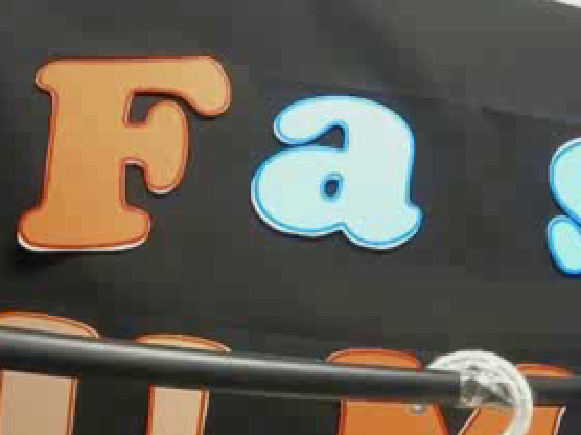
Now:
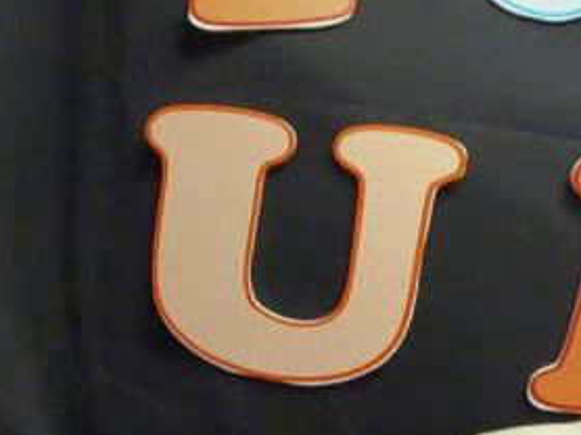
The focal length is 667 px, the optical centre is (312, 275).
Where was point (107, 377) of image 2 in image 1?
out of view
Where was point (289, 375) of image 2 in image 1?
out of view
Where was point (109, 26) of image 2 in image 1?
out of view
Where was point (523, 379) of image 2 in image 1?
out of view
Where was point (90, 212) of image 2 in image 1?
out of view
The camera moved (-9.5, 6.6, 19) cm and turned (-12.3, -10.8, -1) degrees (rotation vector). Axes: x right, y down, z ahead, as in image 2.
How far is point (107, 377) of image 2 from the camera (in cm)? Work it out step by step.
Match in image 1: out of view, so can't triangulate
Estimated depth ≈ 75.6 cm
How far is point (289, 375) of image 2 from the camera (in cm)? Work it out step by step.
Match in image 1: out of view, so can't triangulate
Estimated depth ≈ 71.4 cm
